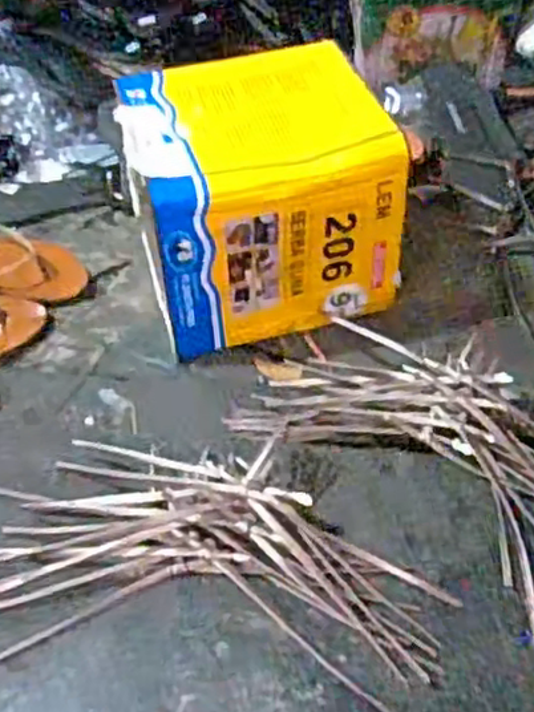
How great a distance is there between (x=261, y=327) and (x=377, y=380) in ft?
0.49

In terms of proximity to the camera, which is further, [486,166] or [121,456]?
[486,166]

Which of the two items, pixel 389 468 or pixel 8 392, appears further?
pixel 8 392

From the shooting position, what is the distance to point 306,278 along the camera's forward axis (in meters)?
0.88

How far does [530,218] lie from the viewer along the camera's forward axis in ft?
3.45

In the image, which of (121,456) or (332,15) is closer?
(121,456)

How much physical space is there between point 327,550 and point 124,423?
0.837 ft

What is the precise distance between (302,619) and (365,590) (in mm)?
56

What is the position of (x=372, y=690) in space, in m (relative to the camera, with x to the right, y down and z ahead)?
(0.079, 0.251, 0.651)

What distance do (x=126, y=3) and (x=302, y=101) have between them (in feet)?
1.75

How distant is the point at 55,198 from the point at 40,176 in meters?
0.04

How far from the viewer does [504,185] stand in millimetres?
1104

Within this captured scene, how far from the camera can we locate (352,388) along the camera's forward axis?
0.83 m

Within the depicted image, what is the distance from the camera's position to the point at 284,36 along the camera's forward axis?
1.26m

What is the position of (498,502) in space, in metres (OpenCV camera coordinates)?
(0.202, 0.127, 0.741)

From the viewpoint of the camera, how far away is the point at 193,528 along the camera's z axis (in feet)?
2.32

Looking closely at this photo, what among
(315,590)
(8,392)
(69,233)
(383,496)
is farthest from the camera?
(69,233)

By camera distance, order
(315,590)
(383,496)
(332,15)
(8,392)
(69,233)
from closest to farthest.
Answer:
(315,590) → (383,496) → (8,392) → (69,233) → (332,15)

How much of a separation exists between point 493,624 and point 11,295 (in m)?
0.60

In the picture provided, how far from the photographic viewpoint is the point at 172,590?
68.9cm

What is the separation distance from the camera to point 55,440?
80.9 centimetres

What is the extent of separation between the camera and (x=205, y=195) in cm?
76.4

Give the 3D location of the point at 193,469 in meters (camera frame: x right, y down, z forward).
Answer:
(-0.066, 0.100, 0.750)
